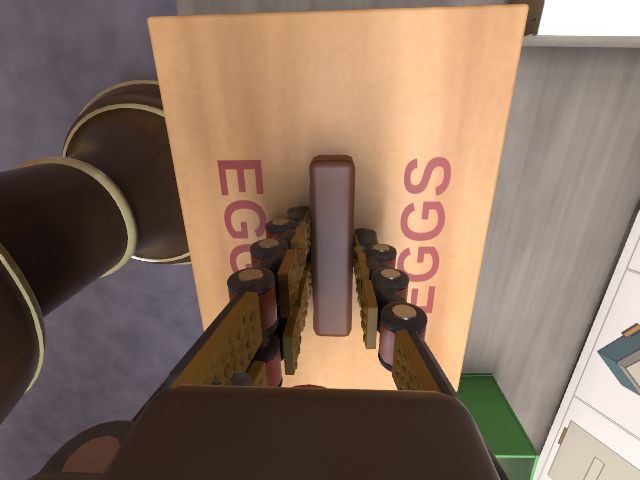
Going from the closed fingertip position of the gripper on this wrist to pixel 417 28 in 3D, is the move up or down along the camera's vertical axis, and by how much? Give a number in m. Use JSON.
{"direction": "up", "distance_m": 0.105}

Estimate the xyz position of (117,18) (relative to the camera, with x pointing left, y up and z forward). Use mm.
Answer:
(570, 623, 922)

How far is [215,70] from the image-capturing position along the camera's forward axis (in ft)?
0.522

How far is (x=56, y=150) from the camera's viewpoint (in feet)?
3.515

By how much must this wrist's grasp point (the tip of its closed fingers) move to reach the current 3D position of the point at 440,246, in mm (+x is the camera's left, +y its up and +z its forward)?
(-63, 6, 19)

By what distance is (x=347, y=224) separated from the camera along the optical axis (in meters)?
0.160

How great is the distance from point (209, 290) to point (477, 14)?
0.202 metres

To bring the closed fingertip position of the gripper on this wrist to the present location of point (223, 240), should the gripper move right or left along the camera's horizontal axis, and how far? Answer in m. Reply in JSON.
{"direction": "left", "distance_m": 0.063}

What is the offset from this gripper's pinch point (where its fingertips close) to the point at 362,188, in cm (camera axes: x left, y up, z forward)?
(-1.7, 3.7, 0.9)

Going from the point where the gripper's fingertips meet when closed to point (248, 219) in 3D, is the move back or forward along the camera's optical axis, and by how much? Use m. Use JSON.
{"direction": "forward", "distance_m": 0.019}

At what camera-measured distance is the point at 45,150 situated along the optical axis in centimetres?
107.3

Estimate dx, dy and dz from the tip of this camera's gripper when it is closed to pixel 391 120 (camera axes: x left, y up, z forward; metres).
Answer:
(-0.030, 0.069, -0.005)

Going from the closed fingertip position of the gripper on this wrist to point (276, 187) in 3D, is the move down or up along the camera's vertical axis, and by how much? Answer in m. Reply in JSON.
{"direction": "up", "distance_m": 0.038}

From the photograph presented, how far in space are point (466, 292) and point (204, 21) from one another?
0.200 metres

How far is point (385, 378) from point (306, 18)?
217 millimetres

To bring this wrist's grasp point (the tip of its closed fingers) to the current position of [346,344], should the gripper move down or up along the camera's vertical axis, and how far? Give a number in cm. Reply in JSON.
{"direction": "down", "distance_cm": 6.0}

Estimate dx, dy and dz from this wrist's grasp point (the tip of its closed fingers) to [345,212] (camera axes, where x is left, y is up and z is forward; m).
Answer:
(-0.006, 0.023, -0.011)

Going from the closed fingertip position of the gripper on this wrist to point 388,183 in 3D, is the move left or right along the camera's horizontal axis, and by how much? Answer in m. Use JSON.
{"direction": "right", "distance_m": 0.031}

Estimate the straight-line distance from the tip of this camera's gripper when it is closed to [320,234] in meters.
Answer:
0.015

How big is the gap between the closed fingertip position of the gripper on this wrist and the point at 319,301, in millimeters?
26
